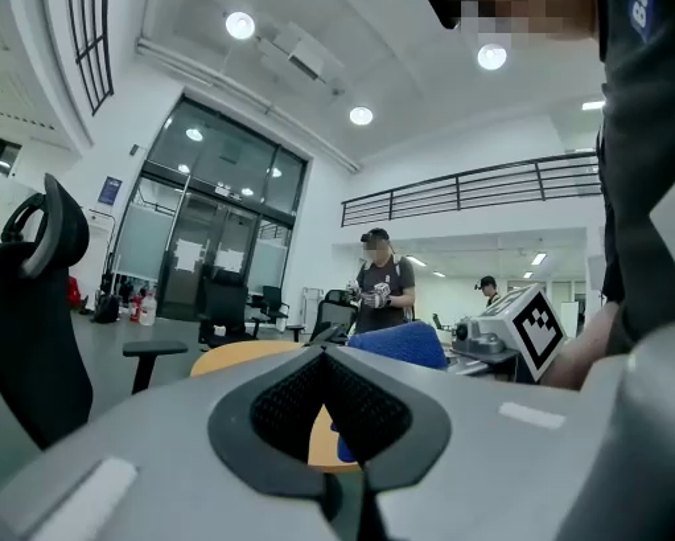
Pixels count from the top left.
Find the difference in distance from the camera, pixel <292, 152> versus pixel <219, 91>. Answer: It's 1.76 m deeper.
Between pixel <239, 300> and pixel <222, 169>, which is further from where the shot was taken? Answer: It would be pixel <222, 169>.
Of pixel <241, 253> and pixel <139, 213>, which is a longer way from the camera? Answer: My answer is pixel <241, 253>.
Estimate the distance that separates pixel <292, 152> and pixel <241, 253>. Answer: Straight line: 2.89 m.
What is the true 3D distance from pixel <219, 91> to pixel <239, 300>? Answer: Roughly 4.25 m.
If I'm looking through this camera, how far away is pixel <282, 91>? Answer: Pixel <282, 91> sits about 3.21 m away.
What distance is there between pixel <282, 91> and pixel <222, 169>? Answer: About 2.17 m apart.
